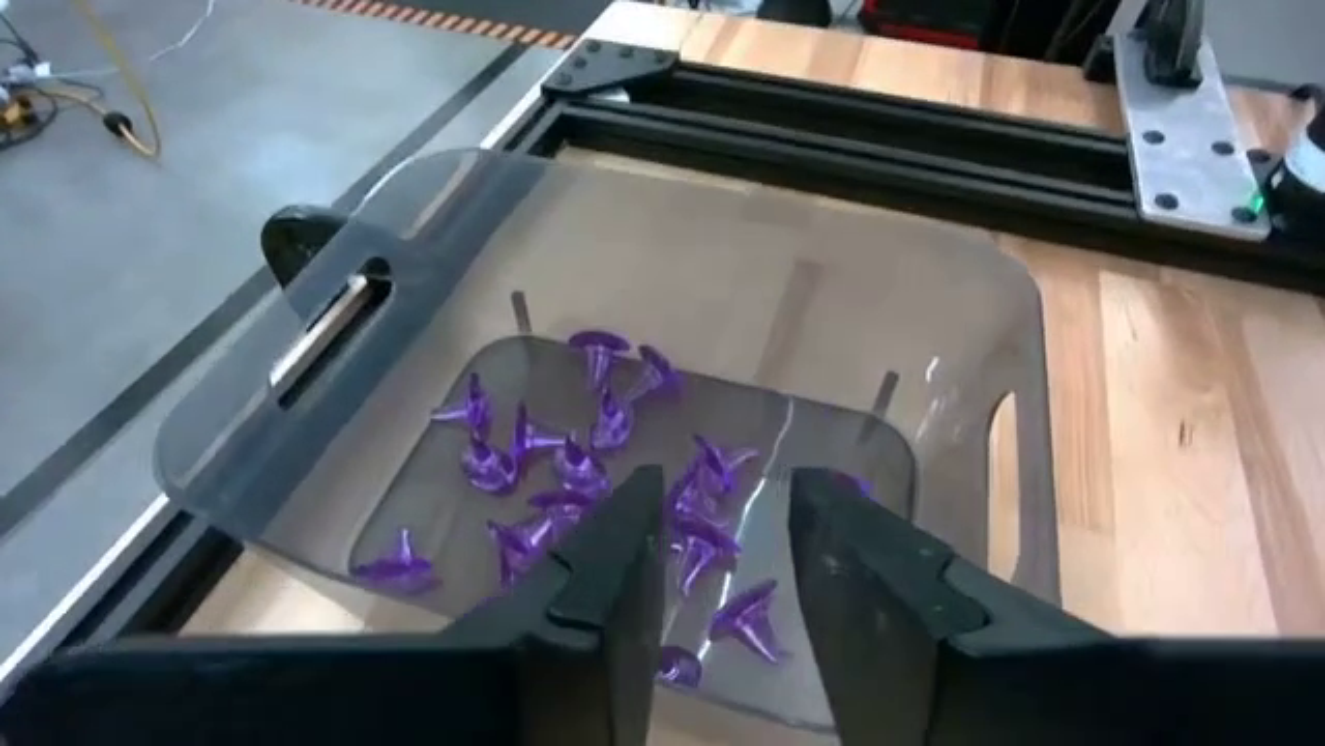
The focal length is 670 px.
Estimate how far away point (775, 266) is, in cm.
24.0
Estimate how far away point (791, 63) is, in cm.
40.5
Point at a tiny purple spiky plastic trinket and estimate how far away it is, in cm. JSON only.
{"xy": [470, 411], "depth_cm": 24.7}
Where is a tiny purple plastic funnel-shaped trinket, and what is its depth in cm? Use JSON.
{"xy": [742, 622], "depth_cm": 20.2}
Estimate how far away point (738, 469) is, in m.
0.232
